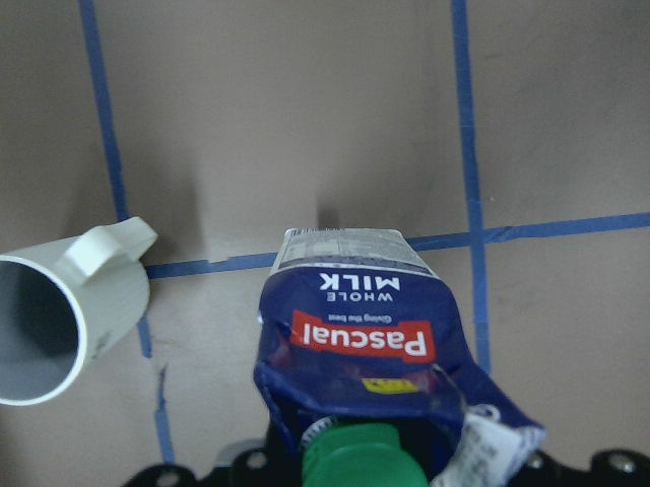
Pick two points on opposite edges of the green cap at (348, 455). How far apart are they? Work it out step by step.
Actual size ≈ 2.5 cm
Edge pixels: (305, 455), (409, 455)
Apparent size = 409 - 305 = 104 px
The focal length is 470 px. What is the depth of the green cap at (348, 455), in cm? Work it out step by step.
Distance from the camera = focal length × actual size / apparent size = 470 × 2.5 / 104 = 11.3 cm
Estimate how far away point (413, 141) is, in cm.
32.0
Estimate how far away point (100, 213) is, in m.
0.332
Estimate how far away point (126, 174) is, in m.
0.326
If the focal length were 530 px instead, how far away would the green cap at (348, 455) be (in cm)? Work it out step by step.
Distance from the camera = focal length × actual size / apparent size = 530 × 2.5 / 104 = 12.7 cm
